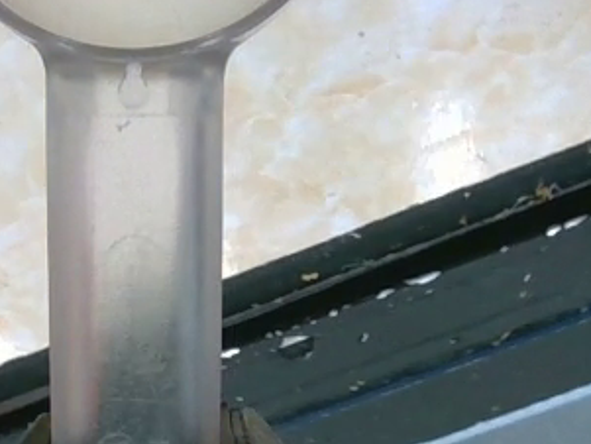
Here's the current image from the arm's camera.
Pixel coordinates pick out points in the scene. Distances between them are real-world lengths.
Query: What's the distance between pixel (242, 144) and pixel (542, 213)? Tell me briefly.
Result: Straight line: 0.150 m.
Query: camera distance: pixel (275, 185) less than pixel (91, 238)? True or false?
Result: false
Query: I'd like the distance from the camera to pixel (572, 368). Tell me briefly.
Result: I'd estimate 0.451 m.
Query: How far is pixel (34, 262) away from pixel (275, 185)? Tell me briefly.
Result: Around 0.099 m.
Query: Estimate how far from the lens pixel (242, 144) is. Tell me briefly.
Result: 0.319 m.
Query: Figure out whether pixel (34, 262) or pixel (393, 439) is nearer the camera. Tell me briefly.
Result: Pixel (34, 262) is closest.
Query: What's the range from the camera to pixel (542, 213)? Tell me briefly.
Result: It's about 0.396 m away.
